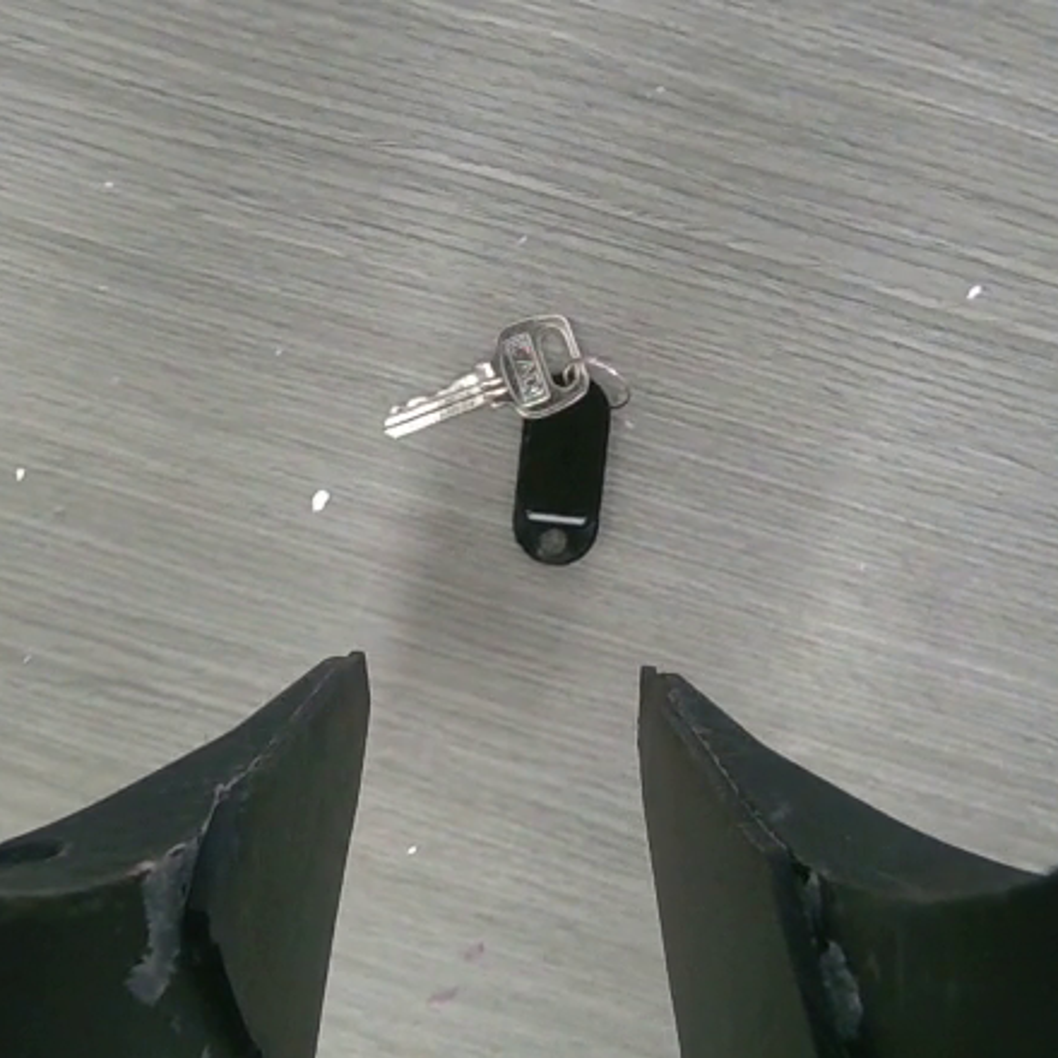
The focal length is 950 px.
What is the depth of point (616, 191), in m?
0.23
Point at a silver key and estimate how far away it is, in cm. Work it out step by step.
Position in the image: (537, 378)
Edge pixels: (385, 423), (579, 352)
Size in pixels = √((579 - 385)² + (423 - 352)²) = 207 px
Actual size ≈ 5.3 cm
Depth = focal length × actual size / size in pixels = 950 × 5.3 / 207 = 24.3 cm
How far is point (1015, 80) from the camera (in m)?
0.23
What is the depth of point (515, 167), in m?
0.23
